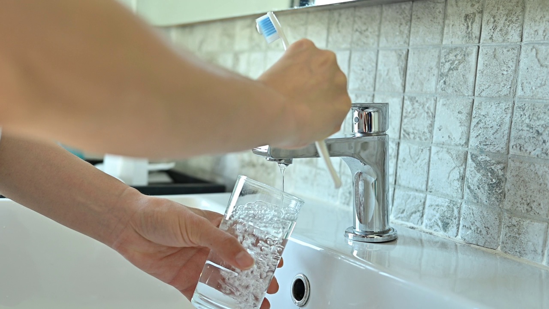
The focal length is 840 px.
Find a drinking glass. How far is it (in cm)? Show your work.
Pixel: (260, 240)
Edges: (221, 308), (276, 189)
Span in pixels = √((276 − 221)² + (308 − 189)²) = 131 px
Actual span ≈ 12.1 cm
Distance = focal length × actual span ÷ span in pixels = 840 × 12.1 ÷ 131 = 77.6 cm
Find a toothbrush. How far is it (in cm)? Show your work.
Pixel: (272, 36)
Edges: (265, 15), (339, 186)
Span in pixels = √((339 − 265)² + (186 − 15)²) = 186 px
Actual span ≈ 18.0 cm
Distance = focal length × actual span ÷ span in pixels = 840 × 18.0 ÷ 186 = 81.3 cm
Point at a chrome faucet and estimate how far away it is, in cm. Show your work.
Pixel: (360, 166)
Edges: (351, 106), (384, 240)
Span in pixels = √((384 − 351)² + (240 − 106)²) = 138 px
Actual span ≈ 14.8 cm
Distance = focal length × actual span ÷ span in pixels = 840 × 14.8 ÷ 138 = 90.1 cm
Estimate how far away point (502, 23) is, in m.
0.862
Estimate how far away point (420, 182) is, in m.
0.962
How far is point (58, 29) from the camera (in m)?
0.524
